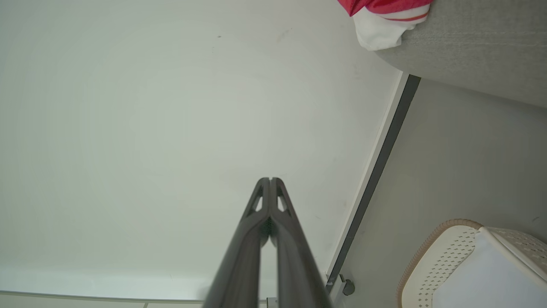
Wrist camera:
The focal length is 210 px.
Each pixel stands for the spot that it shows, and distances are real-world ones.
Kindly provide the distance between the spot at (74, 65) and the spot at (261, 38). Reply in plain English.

Straight-line distance, the spot at (74, 65) to the spot at (261, 38): 49.8 cm.

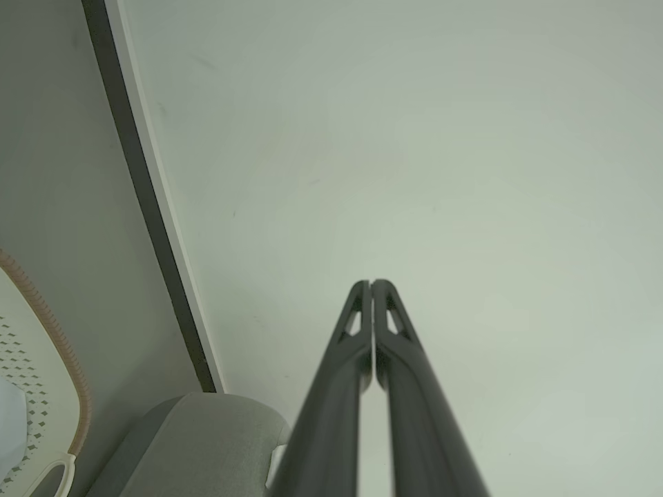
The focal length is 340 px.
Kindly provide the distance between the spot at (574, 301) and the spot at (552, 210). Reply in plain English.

Straight-line distance, the spot at (574, 301) to the spot at (552, 210): 24.1 cm.

